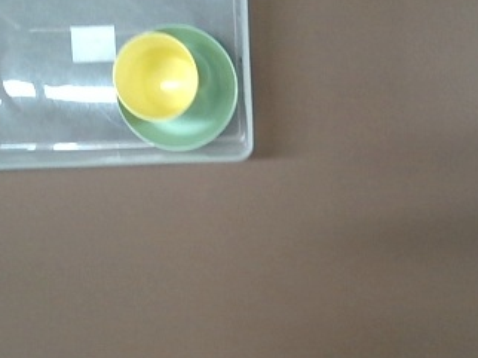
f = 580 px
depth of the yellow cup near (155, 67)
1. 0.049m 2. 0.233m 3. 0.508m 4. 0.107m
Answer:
3
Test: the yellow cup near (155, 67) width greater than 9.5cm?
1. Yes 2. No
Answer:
2
